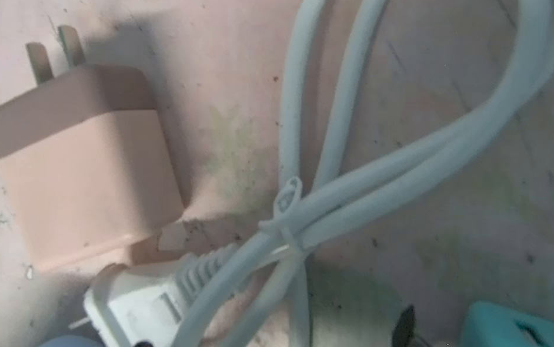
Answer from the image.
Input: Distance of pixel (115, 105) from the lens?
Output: 106 millimetres or so.
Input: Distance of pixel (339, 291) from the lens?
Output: 117 millimetres or so.
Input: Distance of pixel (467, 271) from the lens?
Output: 107 millimetres or so.
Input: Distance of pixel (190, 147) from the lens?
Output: 124 millimetres or so.
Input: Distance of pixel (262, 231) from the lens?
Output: 106 millimetres or so.
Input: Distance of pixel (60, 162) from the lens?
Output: 108 millimetres or so.
